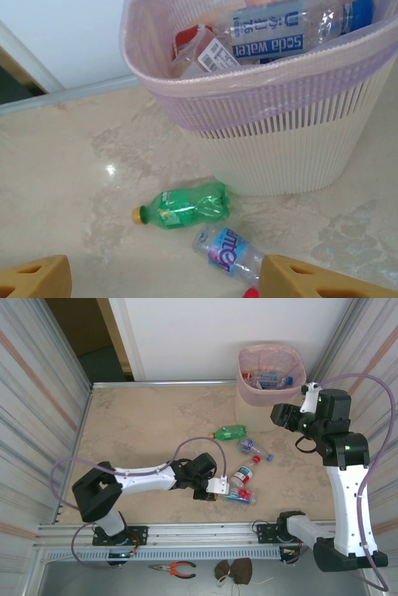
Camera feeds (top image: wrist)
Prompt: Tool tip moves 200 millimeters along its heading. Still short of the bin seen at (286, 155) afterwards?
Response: yes

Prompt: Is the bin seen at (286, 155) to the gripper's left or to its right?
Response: right

